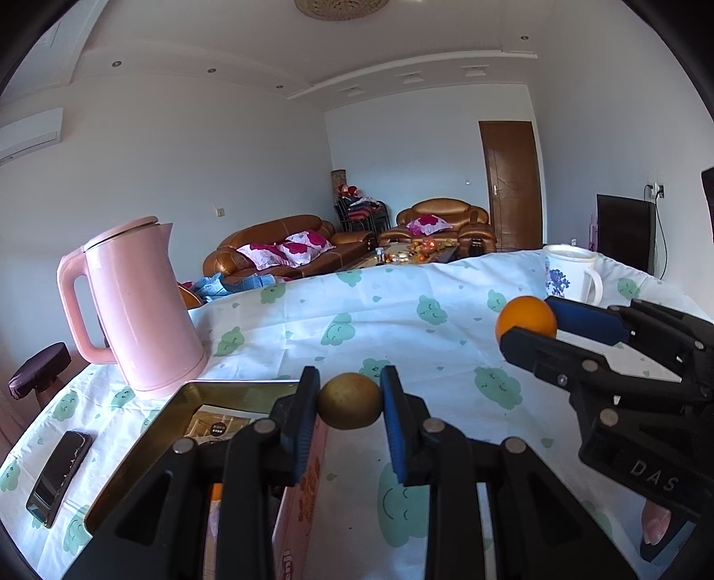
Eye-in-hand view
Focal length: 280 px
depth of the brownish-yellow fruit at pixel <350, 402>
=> Maybe 0.10 m.
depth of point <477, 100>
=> Maybe 2.98 m.
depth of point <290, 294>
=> Maybe 0.44 m.
